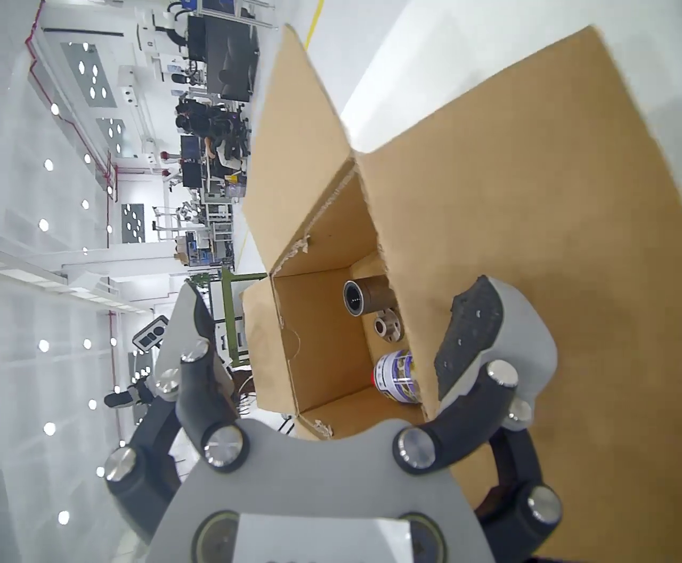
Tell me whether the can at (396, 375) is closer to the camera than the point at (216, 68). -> yes
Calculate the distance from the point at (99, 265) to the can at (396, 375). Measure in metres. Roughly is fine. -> approximately 6.6 m
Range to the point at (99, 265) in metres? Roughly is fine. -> approximately 4.9 m
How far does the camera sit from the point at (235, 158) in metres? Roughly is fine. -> approximately 3.9 m
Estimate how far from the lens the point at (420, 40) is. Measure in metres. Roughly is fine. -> approximately 0.3 m
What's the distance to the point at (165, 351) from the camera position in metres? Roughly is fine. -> approximately 0.1 m
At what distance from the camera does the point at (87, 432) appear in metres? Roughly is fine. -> approximately 4.5 m
